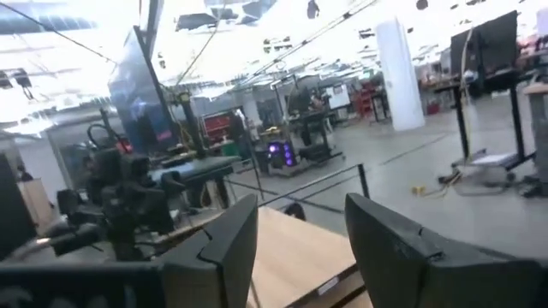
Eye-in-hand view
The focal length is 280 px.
Query: In the actual world, the spot at (443, 41) is how far from the spot at (33, 195)?
Result: 24 feet.
Query: Which of the two, the spot at (458, 211) or the spot at (443, 41), is further from the camera?
Result: The spot at (443, 41).
Query: Distance of the spot at (145, 62) from camera < 2.2 feet? (yes/no)
Result: No.
Query: The spot at (276, 182) vs the spot at (251, 104): is the first one nearer the camera? (yes/no)
Result: Yes.
